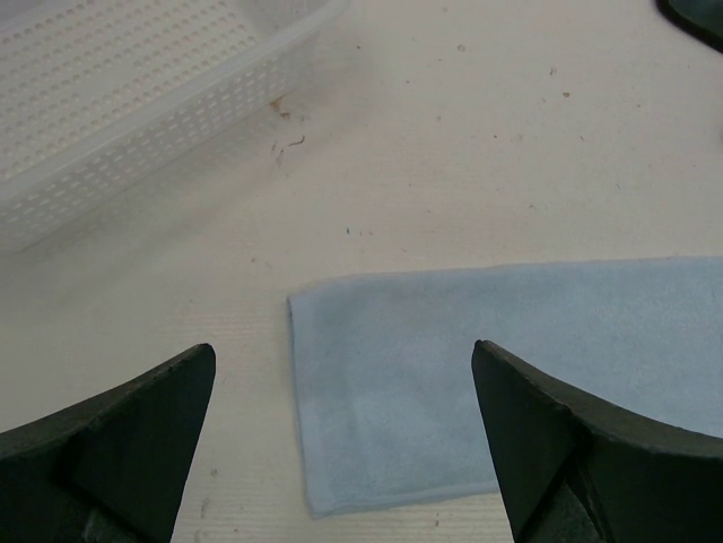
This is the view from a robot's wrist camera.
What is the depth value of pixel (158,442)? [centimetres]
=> It's about 10.5 centimetres away.
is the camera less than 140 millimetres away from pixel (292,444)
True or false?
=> False.
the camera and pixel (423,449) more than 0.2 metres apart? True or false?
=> True.
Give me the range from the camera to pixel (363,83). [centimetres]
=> 39.4 centimetres, roughly.
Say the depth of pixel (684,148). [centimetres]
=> It's roughly 40.5 centimetres from the lens.
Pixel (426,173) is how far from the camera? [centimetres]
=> Depth: 37.5 centimetres.
